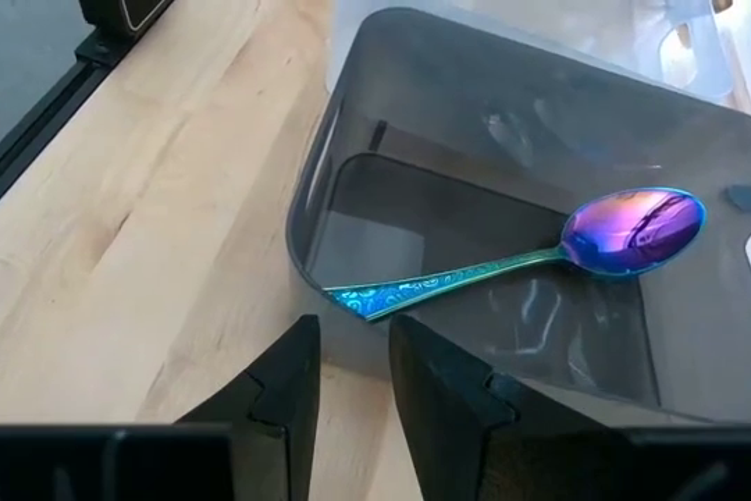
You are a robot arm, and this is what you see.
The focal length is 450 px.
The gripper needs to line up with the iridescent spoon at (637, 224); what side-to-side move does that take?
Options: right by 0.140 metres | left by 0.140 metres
right by 0.140 metres
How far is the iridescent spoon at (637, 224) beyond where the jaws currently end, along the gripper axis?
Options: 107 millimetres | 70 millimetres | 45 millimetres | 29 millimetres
107 millimetres
